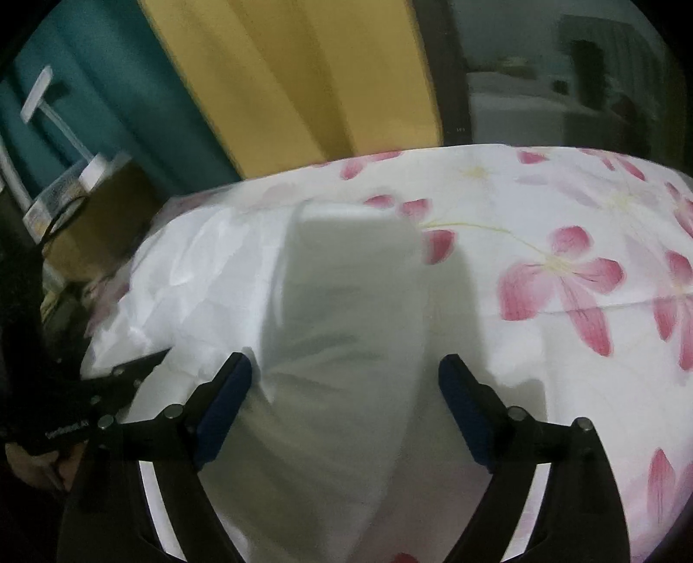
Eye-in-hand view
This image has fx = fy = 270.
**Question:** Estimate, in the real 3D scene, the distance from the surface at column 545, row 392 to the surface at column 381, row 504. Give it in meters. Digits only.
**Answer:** 0.084

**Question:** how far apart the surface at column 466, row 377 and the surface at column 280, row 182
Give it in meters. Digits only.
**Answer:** 0.284

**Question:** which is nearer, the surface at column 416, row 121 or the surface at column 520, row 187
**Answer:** surface at column 520, row 187

